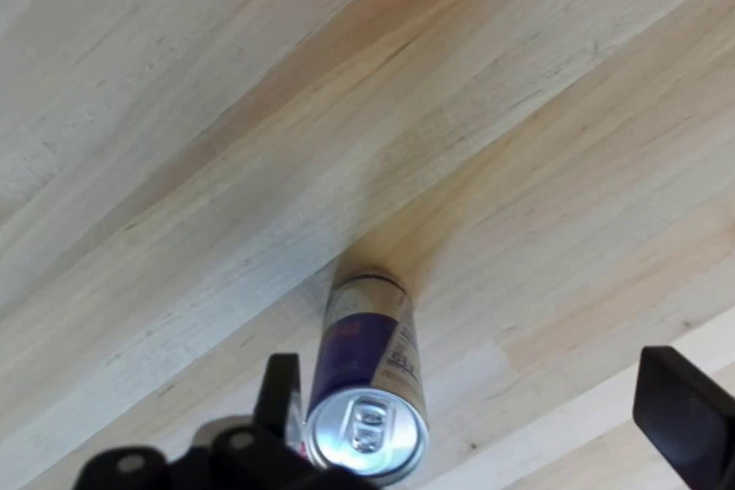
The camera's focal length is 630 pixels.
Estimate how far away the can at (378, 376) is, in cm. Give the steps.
Actual size ~ 4.8 cm
Opposite edges: (313, 378), (421, 375)
Apparent size = sqrt((421 - 313)**2 + (378 - 375)**2) = 108 px
Distance = focal length * actual size / apparent size = 630 * 4.8 / 108 = 28.0 cm
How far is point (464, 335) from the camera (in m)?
0.39
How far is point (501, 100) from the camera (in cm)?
33.3
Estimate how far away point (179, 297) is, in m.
0.39
